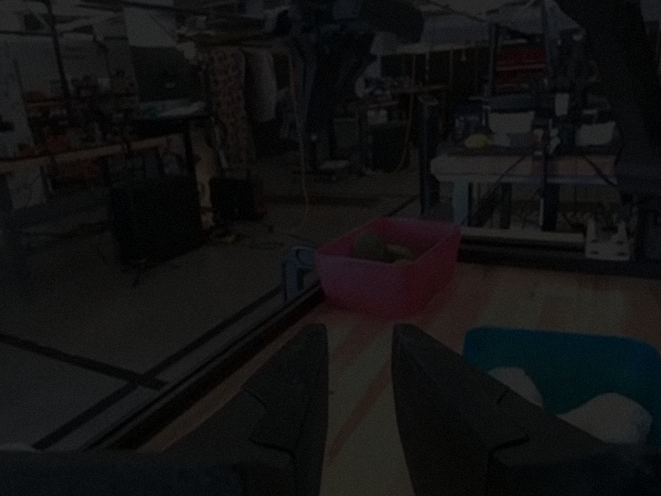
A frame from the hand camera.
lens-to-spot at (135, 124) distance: 3.9 m.
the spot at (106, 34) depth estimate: 4.5 m.
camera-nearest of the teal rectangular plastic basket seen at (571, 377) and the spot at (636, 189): The teal rectangular plastic basket seen at (571, 377).
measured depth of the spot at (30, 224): 3.3 m.
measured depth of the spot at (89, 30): 4.4 m.
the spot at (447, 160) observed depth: 1.8 m.
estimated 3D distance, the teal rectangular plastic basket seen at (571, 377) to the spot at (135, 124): 4.1 m.
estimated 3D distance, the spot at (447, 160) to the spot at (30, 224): 2.9 m.
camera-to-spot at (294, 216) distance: 4.8 m.
